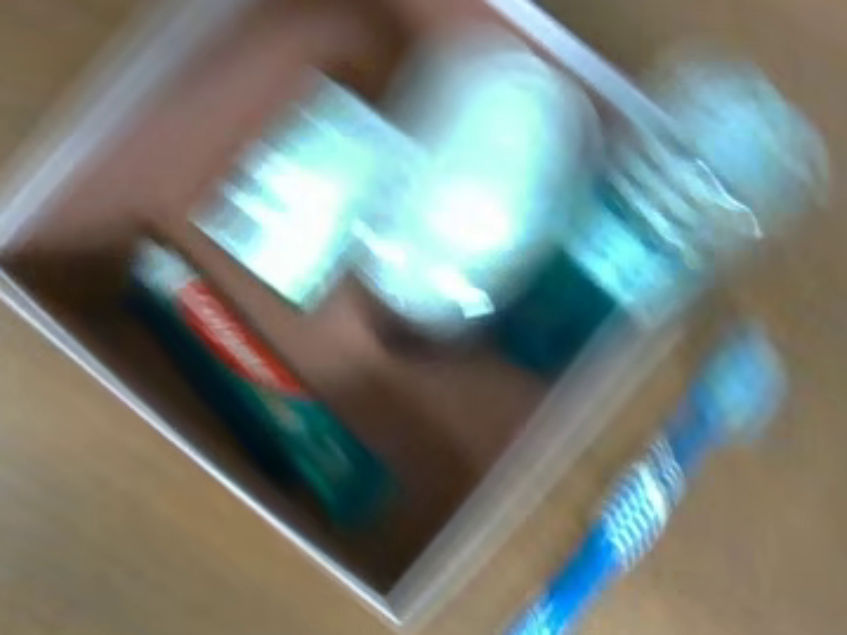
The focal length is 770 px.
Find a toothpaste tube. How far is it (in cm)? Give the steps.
Location: (284, 423)
Edges: (135, 269), (371, 517)
Span in pixels = √((371 − 135)² + (517 − 269)²) = 342 px
True span ≈ 14.8 cm
Distance = focal length × true span / span in pixels = 770 × 14.8 / 342 = 33.3 cm
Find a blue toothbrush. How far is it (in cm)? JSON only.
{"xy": [734, 397], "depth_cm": 34.3}
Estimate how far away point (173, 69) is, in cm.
26.2
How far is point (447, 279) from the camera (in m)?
0.237
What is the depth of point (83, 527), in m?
0.338
